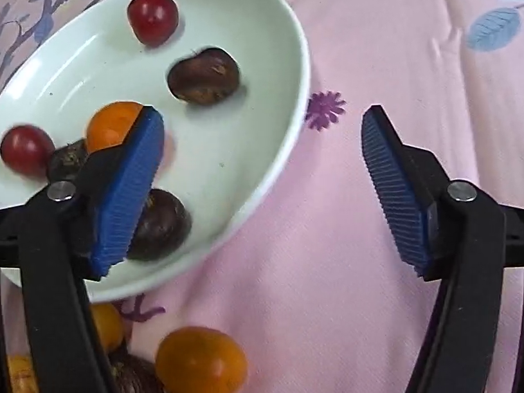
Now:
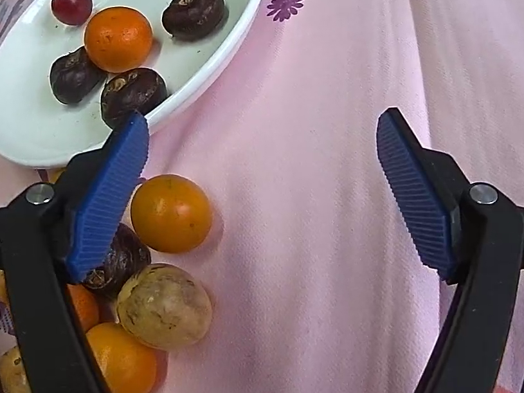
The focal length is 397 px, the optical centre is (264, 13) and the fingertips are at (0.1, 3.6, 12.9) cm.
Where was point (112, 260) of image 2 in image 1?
out of view
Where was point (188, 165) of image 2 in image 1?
[220, 313]
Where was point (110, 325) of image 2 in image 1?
out of view
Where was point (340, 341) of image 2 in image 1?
out of view
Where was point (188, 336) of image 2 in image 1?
out of view
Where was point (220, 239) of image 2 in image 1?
[255, 387]
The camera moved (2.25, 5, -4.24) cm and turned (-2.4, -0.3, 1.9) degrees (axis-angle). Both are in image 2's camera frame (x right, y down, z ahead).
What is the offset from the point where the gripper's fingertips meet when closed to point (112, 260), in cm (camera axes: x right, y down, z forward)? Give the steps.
Match in image 1: out of view, so can't triangulate
Depth by eye ≈ 14.9 cm
Right of the camera ≈ -7.1 cm
Down from the camera ≈ 11.5 cm
Offset = (right, down, depth) - fingertips = (-7.1, 11.5, 14.9) - (0.1, 3.6, 12.9) = (-7.2, 7.9, 2.0) cm
Would closing now pinch that exact spot? no
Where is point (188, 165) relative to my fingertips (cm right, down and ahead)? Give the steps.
Match in image 1: (220, 313)
Lens distortion: too large to triangulate
Depth by eye ≈ 19.9 cm
Right of the camera ≈ -4.1 cm
Down from the camera ≈ 8.1 cm
Offset = (right, down, depth) - fingertips = (-4.1, 8.1, 19.9) - (0.1, 3.6, 12.9) = (-4.2, 4.5, 7.0) cm
Would closing now pinch that exact spot? no
